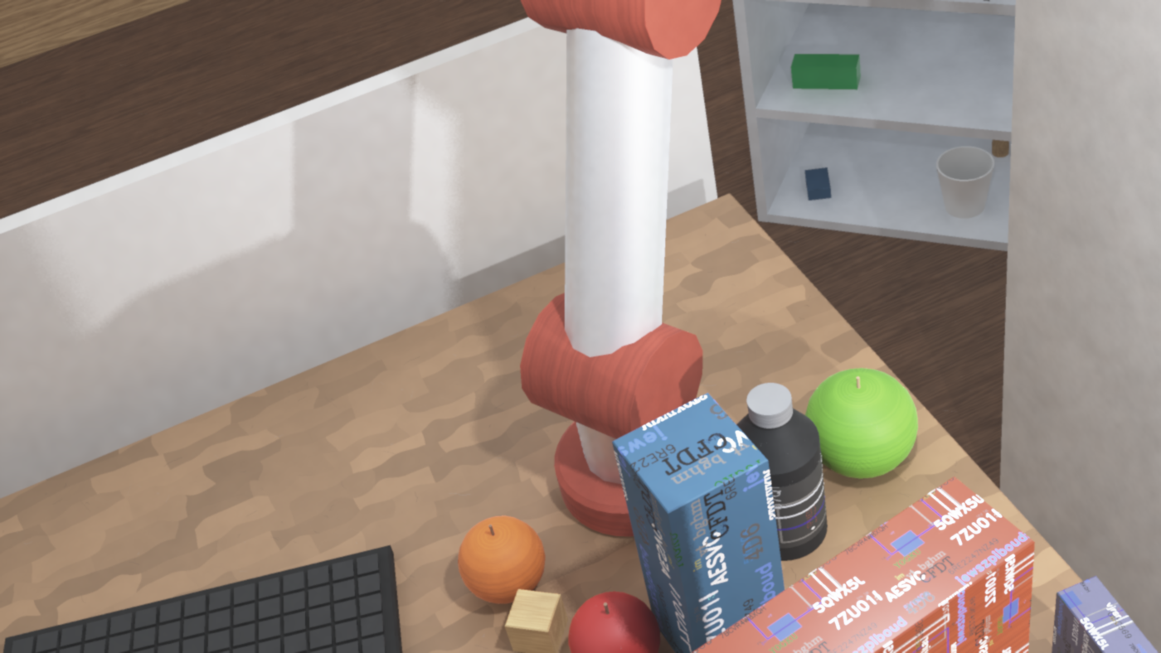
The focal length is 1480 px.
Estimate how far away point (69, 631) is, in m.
1.115
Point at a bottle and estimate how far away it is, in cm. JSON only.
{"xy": [789, 467], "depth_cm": 100.5}
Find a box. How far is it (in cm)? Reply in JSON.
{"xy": [700, 521], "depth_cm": 89.0}
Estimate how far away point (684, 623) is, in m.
0.961
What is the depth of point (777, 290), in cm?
127.9
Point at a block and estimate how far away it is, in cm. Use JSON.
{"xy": [536, 621], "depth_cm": 103.0}
